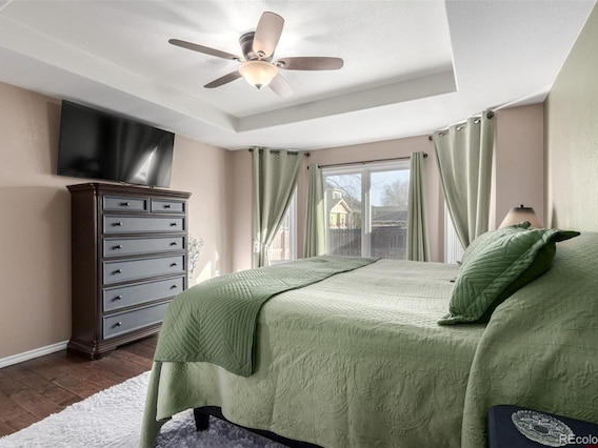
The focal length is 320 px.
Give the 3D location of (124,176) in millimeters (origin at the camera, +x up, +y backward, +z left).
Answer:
(531, -3503, 1930)

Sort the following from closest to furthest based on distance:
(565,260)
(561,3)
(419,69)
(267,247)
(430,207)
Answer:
1. (565,260)
2. (561,3)
3. (419,69)
4. (430,207)
5. (267,247)

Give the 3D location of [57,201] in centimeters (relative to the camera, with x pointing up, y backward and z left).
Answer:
(22, -301, 231)

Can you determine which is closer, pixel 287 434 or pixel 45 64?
pixel 287 434

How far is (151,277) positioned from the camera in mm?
3321

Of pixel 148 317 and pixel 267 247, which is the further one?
pixel 267 247

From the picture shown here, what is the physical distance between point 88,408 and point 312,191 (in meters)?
3.77

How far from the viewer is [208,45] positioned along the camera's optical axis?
253 cm

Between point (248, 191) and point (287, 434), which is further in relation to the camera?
point (248, 191)

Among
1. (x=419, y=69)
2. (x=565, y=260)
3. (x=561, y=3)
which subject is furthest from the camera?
(x=419, y=69)

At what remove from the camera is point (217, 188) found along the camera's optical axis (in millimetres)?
5033

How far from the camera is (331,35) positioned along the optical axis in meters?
2.42

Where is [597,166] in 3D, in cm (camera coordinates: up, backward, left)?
(31, -178, -161)

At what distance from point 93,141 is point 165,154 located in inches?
34.5

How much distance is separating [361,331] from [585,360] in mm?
635

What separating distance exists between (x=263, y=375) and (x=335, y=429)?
36cm

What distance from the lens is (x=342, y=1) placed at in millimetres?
2053

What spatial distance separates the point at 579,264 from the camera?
3.53 feet

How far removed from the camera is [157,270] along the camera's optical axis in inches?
134

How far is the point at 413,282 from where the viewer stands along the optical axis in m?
2.07

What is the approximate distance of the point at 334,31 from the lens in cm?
236

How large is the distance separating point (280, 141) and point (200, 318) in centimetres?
352

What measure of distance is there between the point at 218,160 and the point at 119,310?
2773 mm
